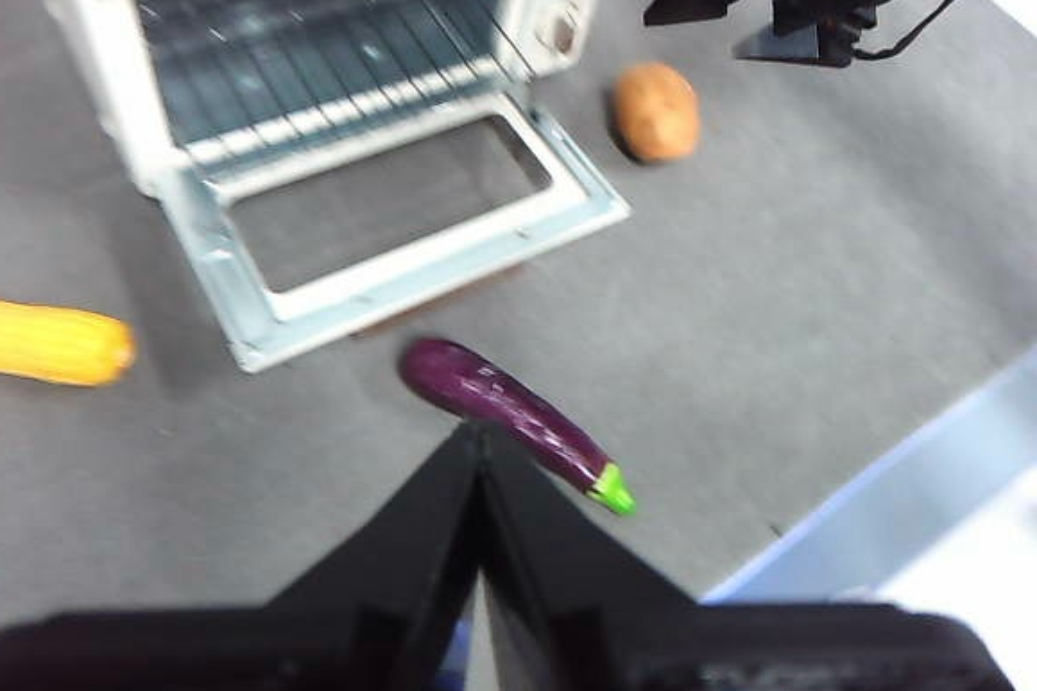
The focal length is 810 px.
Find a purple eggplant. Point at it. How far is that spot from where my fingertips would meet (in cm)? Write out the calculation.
Where the fingertips would meet: pixel (483, 479), depth ≈ 12.3 cm
Purple eggplant: pixel (509, 414), depth ≈ 49.8 cm
Forward = object depth − fingertip depth = 49.8 − 12.3 = 37.5 cm
Right of the fingertips ≈ 1.9 cm
Down from the fingertips ≈ 5.0 cm
Total distance = √(forward² + right² + down²) = √(37.5² + 1.9² + 5.0²) = 37.9 cm
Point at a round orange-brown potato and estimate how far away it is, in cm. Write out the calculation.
Pixel: (656, 113)
Edges: (650, 64), (661, 161)
Size in pixels = √((661 − 650)² + (161 − 64)²) = 98 px
Actual size ≈ 8.1 cm
Distance = focal length × actual size / size in pixels = 810 × 8.1 / 98 = 66.9 cm
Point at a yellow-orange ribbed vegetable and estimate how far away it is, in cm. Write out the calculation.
Pixel: (11, 342)
Edges: (11, 374), (19, 303)
Size in pixels = √((19 − 11)² + (374 − 303)²) = 71 px
Actual size ≈ 4.3 cm
Distance = focal length × actual size / size in pixels = 810 × 4.3 / 71 = 49.1 cm
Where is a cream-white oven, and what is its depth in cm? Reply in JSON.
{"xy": [321, 15], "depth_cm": 66.4}
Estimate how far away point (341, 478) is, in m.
0.503
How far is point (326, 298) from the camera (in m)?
0.511
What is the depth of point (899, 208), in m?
0.689
